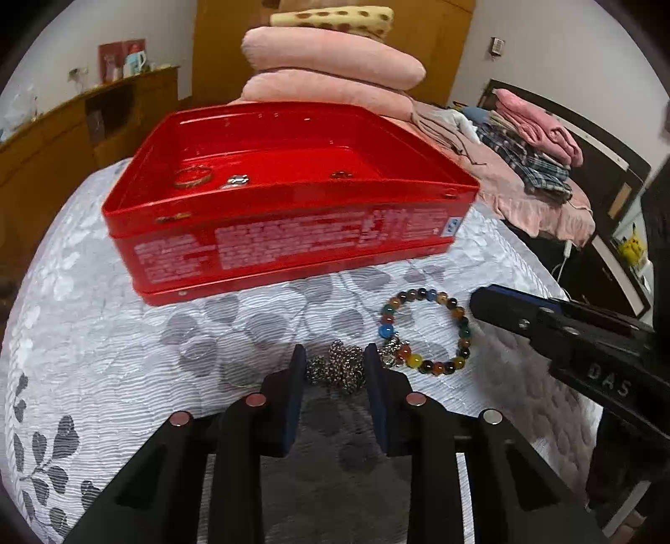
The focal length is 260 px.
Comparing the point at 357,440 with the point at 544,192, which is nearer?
the point at 357,440

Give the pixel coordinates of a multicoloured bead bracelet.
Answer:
(423, 330)

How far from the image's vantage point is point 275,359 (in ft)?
0.41

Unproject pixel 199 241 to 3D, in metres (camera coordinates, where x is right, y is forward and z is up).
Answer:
(-0.065, 0.110, 0.021)

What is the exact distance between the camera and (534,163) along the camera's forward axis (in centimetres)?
69.4

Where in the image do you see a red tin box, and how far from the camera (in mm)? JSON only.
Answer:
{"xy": [292, 234], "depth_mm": 130}

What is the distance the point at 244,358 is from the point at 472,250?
212 mm

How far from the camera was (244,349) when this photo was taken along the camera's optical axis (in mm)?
124

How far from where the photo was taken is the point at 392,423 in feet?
0.22

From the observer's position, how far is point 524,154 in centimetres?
71.7

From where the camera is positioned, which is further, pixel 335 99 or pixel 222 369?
pixel 335 99

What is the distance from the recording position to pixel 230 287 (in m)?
0.14

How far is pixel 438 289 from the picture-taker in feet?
0.58

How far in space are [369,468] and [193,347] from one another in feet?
0.34

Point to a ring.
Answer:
[193,177]

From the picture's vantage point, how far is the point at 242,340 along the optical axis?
12.7cm

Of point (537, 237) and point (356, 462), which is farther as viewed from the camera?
point (537, 237)

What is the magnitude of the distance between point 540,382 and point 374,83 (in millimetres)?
972

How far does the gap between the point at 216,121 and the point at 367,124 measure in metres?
0.19

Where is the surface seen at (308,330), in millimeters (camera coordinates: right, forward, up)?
(-14, 138, -24)
